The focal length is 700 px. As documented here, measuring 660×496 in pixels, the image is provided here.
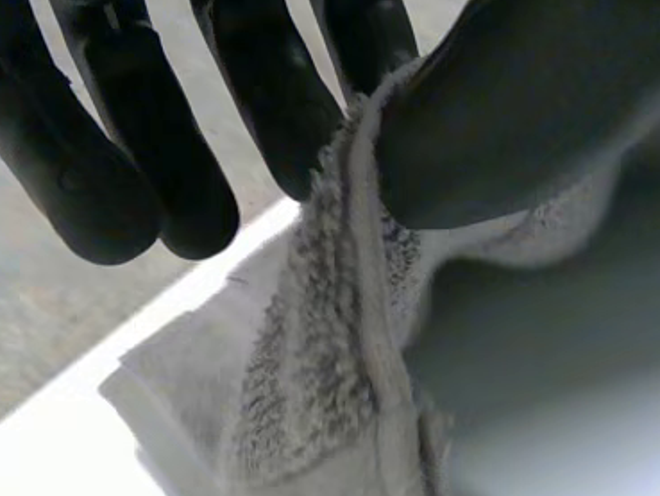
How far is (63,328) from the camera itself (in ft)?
1.96

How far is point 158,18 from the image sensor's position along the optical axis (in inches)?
23.56

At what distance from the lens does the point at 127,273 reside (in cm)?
61.5

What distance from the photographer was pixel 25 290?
582 millimetres
